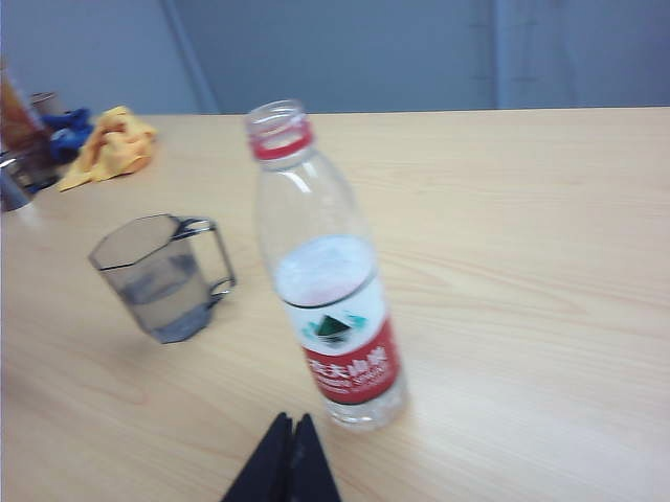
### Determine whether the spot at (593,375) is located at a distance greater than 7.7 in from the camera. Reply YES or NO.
YES

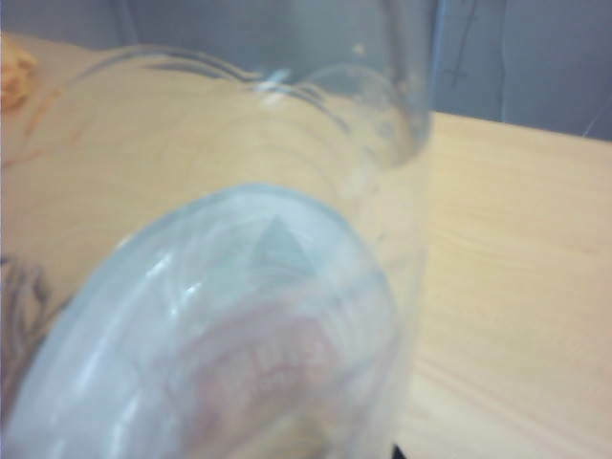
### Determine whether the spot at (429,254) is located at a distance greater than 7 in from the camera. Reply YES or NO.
YES

